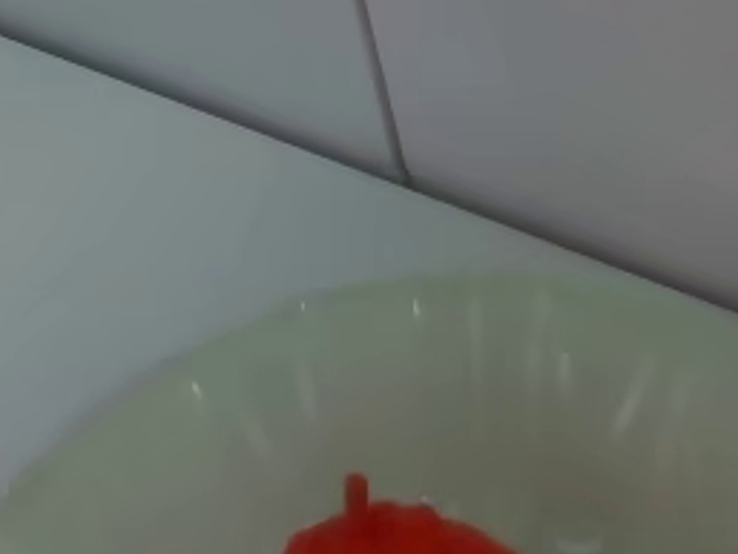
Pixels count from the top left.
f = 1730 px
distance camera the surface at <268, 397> around 45.2 cm
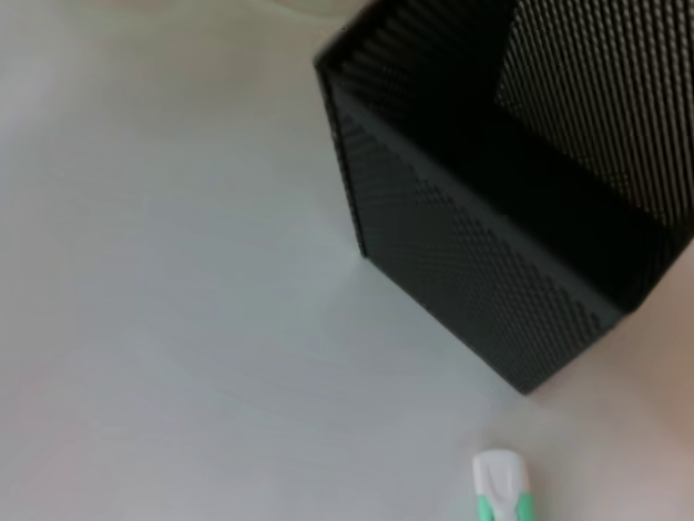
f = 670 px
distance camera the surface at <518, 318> around 15.2 cm
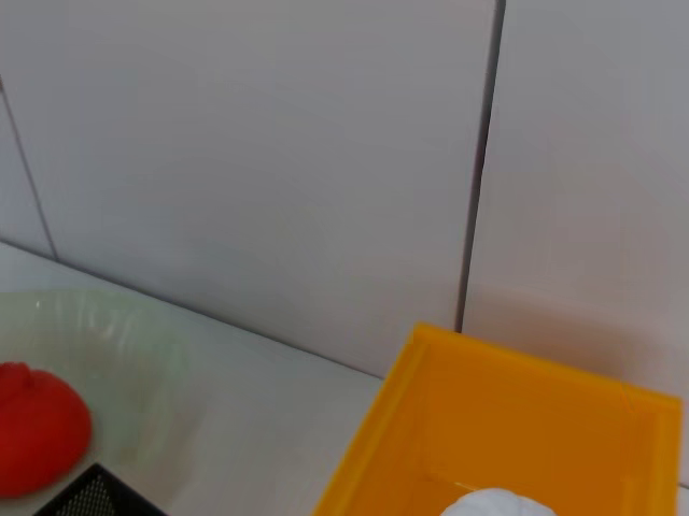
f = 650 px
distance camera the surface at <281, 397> around 48.4 cm
